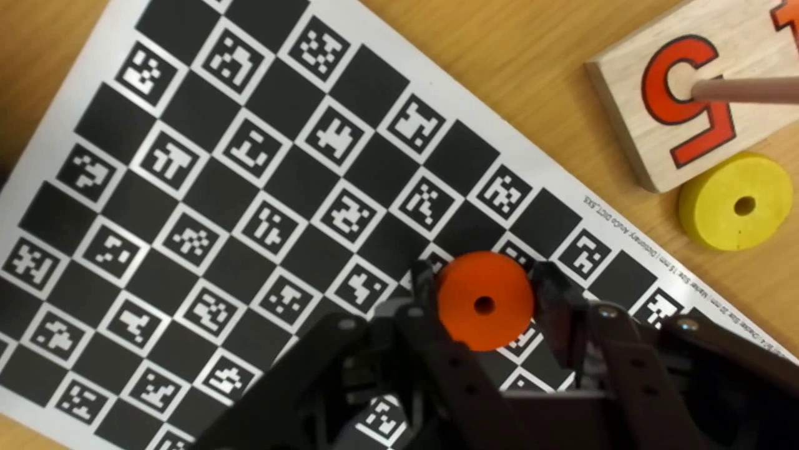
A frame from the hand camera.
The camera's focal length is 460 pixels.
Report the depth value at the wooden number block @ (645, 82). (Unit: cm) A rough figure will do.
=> 15 cm.
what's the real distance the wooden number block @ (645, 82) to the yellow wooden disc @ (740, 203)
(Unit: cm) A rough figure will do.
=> 6 cm.
